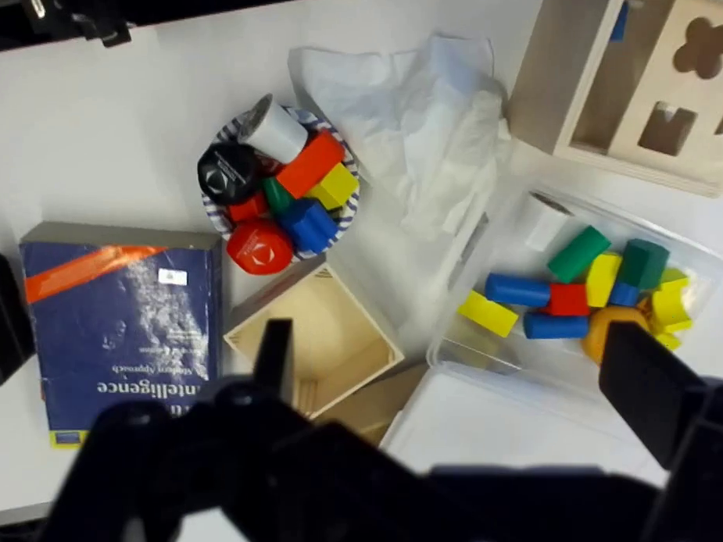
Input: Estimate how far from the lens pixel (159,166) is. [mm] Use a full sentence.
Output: The range from the camera to pixel (159,166) is 566 millimeters.
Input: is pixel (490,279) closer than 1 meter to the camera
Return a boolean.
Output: true
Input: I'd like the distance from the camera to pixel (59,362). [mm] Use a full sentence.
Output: The camera sees pixel (59,362) at a depth of 551 millimeters.
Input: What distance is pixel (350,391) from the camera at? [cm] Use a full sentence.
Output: Measured from the camera, pixel (350,391) is 60.7 centimeters away.
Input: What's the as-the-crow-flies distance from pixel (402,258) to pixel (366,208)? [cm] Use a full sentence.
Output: The 3D distance between pixel (402,258) and pixel (366,208) comes to 7.2 centimeters.
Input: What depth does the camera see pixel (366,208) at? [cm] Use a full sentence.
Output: The camera is separated from pixel (366,208) by 58.7 centimeters.
